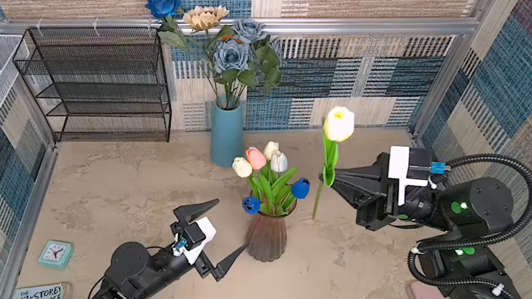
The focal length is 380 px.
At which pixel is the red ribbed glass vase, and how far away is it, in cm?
(266, 237), 98.6 cm
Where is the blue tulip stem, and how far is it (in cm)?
(252, 205), 71.5 cm
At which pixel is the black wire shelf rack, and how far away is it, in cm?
(92, 83), 113.0 cm
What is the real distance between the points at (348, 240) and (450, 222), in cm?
49.7
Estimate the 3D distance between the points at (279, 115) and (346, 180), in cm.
73.3
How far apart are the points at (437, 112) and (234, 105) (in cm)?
65.9
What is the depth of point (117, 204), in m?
1.067
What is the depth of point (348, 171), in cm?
54.4
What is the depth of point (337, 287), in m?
0.913
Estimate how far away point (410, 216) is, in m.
0.545
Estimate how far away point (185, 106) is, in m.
1.203
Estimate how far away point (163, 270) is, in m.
0.640
